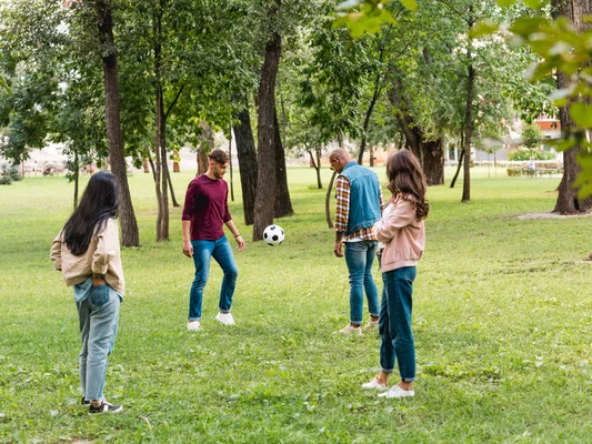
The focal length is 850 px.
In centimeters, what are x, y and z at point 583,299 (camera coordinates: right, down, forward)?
(354, 95, 1045)

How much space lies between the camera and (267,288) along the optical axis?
1364 cm

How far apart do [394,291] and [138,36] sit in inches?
663

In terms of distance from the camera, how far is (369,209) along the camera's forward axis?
8.71 m

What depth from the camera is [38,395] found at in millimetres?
6695

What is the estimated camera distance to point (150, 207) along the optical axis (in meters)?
41.2

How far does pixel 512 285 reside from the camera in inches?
482

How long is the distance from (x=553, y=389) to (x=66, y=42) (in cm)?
1714

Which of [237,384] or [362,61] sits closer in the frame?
[237,384]

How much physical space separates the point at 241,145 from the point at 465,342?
20428 millimetres

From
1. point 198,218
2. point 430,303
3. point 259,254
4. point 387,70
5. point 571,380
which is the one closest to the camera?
point 571,380

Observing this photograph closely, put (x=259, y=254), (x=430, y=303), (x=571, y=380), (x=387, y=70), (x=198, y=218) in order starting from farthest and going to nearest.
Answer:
(x=387, y=70) > (x=259, y=254) > (x=430, y=303) > (x=198, y=218) > (x=571, y=380)

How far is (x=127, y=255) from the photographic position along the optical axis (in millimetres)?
21118

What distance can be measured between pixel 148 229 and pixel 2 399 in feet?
77.8

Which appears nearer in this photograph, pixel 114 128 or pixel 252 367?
pixel 252 367

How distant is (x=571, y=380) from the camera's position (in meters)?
6.54

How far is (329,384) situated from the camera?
676 centimetres

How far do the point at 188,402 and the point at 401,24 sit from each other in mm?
19064

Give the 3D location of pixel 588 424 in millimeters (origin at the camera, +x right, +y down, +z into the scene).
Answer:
(1862, 1292, 5403)

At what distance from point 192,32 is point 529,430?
18.0m

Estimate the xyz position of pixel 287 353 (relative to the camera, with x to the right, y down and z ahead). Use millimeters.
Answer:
(-86, 1280, 8250)

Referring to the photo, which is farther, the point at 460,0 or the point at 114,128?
the point at 460,0

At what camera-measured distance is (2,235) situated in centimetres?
2971
